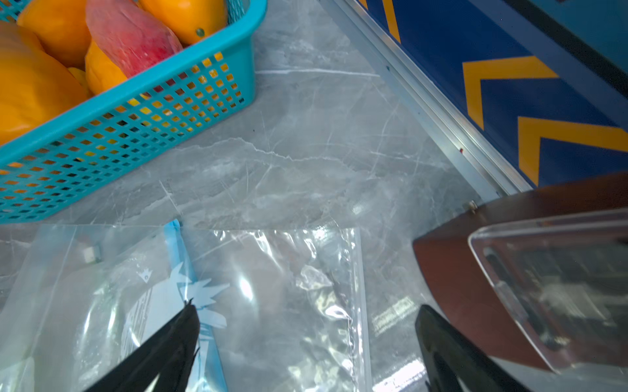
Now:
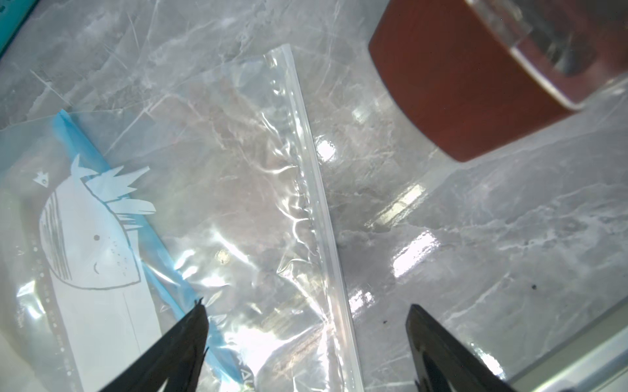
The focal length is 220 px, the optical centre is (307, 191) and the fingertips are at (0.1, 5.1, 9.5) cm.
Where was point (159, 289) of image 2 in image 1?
out of view
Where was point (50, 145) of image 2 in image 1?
[158, 246]
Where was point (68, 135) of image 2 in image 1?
[176, 242]
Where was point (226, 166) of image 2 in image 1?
[291, 300]
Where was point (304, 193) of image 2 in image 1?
[351, 342]
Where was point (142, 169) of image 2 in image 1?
[224, 284]
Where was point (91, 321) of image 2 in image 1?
out of view
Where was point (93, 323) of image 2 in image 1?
out of view
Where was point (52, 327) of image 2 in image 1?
out of view
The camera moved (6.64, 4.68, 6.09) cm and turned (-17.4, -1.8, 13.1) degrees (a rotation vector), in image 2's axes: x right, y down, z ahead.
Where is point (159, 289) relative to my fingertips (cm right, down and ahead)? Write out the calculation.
In image 1: out of view, so can't triangulate
Depth by eye ≈ 17.0 cm
Right of the camera ≈ -11.4 cm
Down from the camera ≈ 7.1 cm
Offset = (right, down, depth) - fingertips = (-11.4, 7.1, 17.0) - (0.1, 5.1, 9.5) = (-11.5, 2.0, 7.5) cm
Between the fingers? no
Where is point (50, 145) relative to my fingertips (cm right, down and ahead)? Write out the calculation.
In image 1: (158, 246)
Lens distortion: small
With the camera's turn undone = (158, 246) rotated by (17.4, 1.8, -13.1) degrees = (183, 207)
Shift in x = 183 - 50 = 133 px
Pixels from centre = 183 - 307 = -124 px
Depth = (focal length × move right - pixels from centre × move ahead) / shift = (220 × 6.64 - (-124) × 6.09) / 133 = (1460.8 - (-755.16)) / 133 = 2215.96 / 133 = 16.7 cm
Right of the camera ≈ -19.6 cm
Down from the camera ≈ -3.3 cm
Offset = (right, down, depth) - fingertips = (-19.6, -3.3, 16.7) - (0.1, 5.1, 9.5) = (-19.7, -8.4, 7.2) cm
Between the fingers? no
